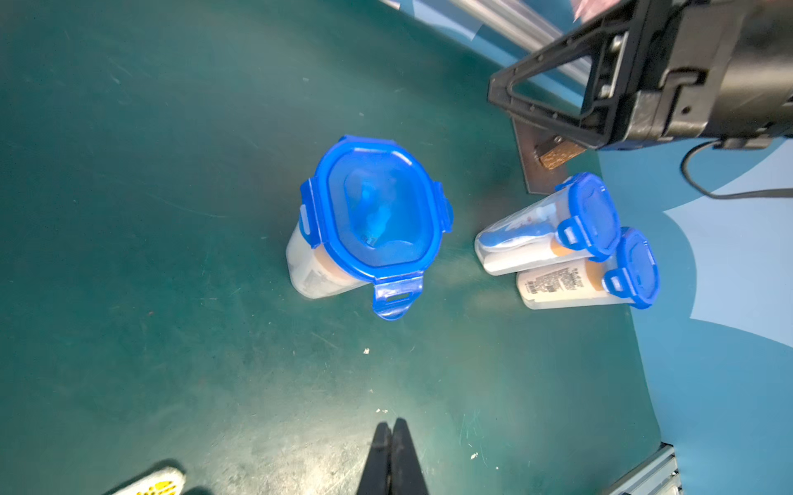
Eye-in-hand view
the blue lid at (378, 210) width (real) (cm)	8
estimated depth of the blue lid at (378, 210) (cm)	16
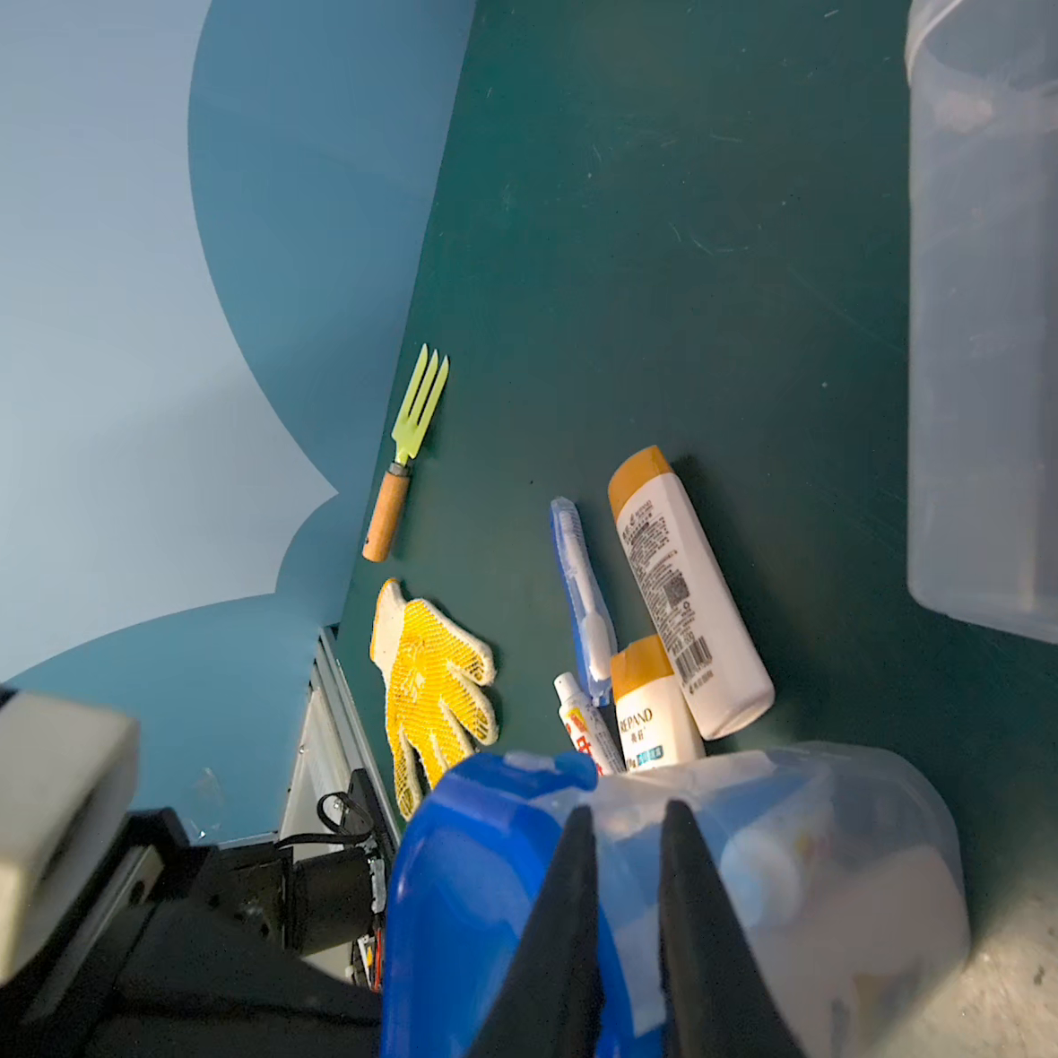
estimated depth of the bottle at (724, 678) (cm)	23
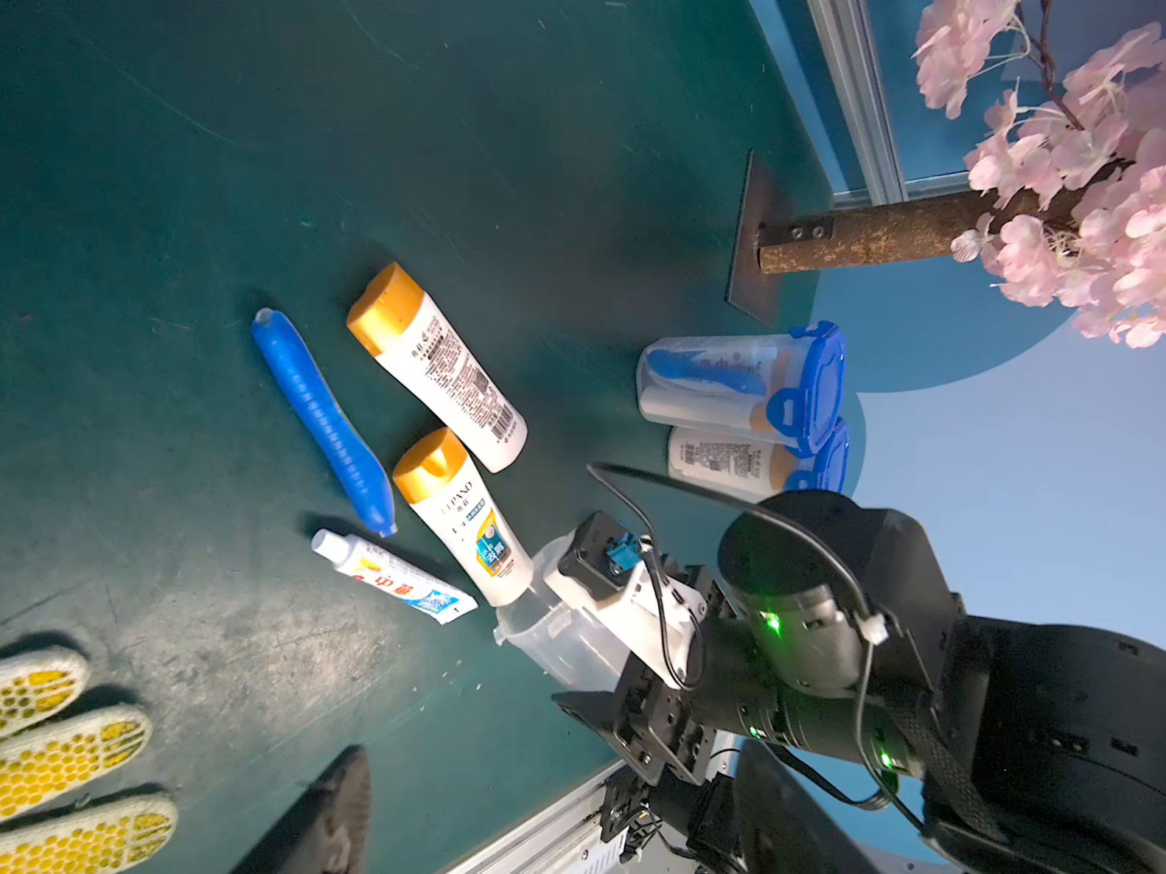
estimated depth of the white bottle at (399, 323) (cm)	23
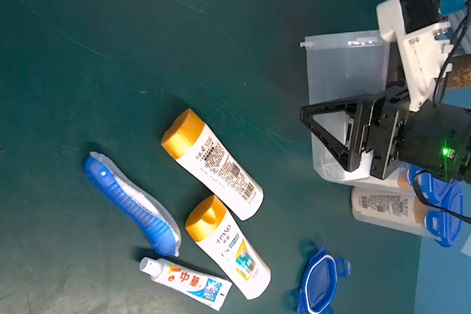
estimated depth of the white bottle at (212, 226) (cm)	29
